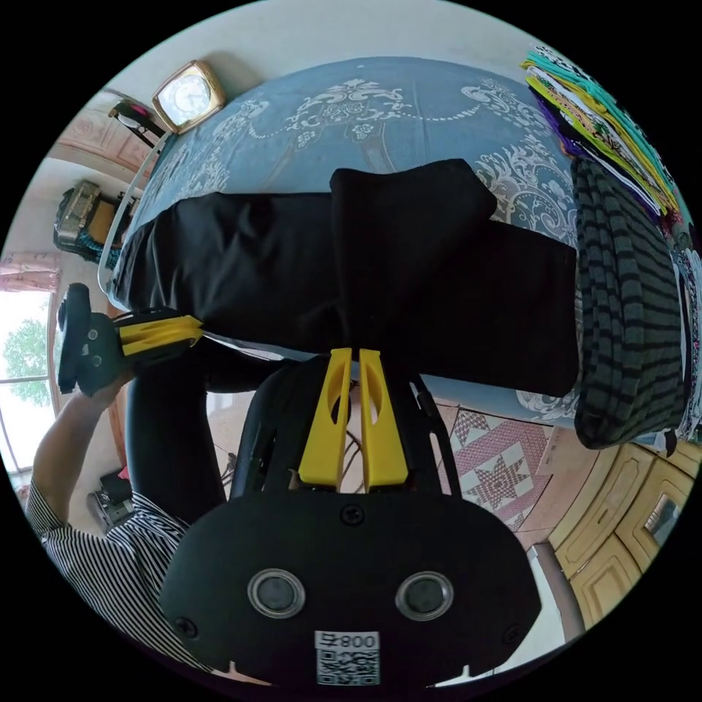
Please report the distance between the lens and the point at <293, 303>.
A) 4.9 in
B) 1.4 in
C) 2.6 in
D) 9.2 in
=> D) 9.2 in
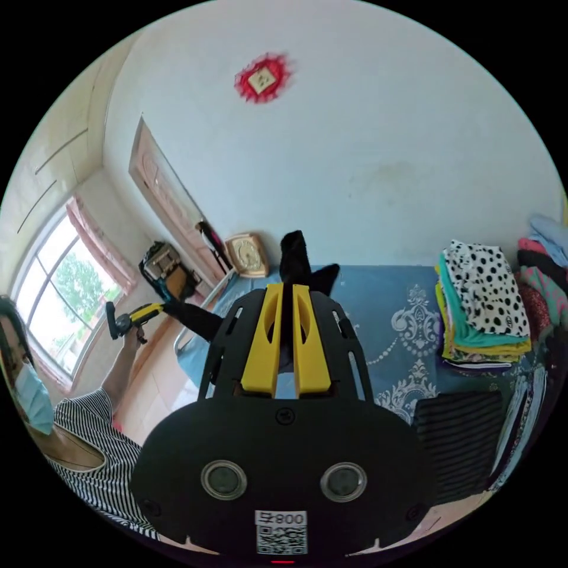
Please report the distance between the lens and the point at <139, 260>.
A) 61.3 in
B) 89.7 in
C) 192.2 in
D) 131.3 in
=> B) 89.7 in
